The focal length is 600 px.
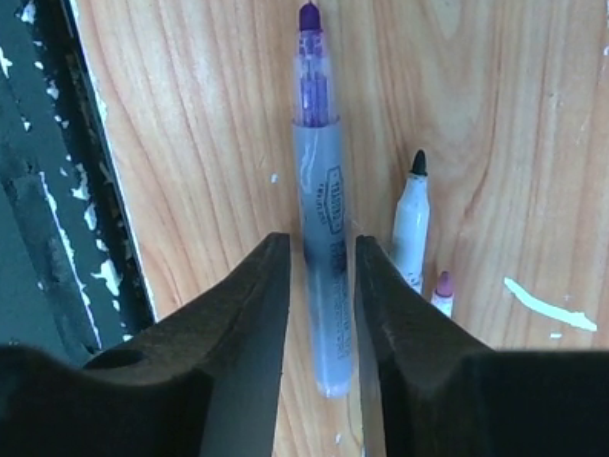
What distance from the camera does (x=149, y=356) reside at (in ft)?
0.26

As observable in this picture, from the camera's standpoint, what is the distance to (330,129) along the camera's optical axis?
133 millimetres

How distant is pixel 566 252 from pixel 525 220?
0.02 meters

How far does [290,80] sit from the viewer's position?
135mm

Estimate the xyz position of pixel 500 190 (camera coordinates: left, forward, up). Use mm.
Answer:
(-50, 147, 9)

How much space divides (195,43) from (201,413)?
0.292 feet

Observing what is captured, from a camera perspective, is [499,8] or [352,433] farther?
[352,433]

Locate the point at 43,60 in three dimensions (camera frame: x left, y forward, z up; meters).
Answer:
(0.059, 0.135, 0.038)

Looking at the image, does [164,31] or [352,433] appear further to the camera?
[352,433]

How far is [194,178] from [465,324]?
85 millimetres

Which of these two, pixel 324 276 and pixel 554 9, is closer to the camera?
pixel 554 9

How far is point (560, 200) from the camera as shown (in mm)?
148

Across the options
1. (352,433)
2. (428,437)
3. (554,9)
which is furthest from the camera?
(352,433)

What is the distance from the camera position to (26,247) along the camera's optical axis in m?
0.16

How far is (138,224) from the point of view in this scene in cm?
15.6

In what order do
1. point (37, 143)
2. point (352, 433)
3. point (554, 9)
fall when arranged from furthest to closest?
point (352, 433), point (37, 143), point (554, 9)

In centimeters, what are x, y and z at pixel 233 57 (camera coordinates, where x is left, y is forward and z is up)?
(1.6, 13.3, 3.8)

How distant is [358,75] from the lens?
0.13 metres

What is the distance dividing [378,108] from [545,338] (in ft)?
0.28

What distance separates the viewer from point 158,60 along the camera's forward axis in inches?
5.26

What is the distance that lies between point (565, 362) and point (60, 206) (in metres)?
0.14

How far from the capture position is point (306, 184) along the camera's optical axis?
140 millimetres
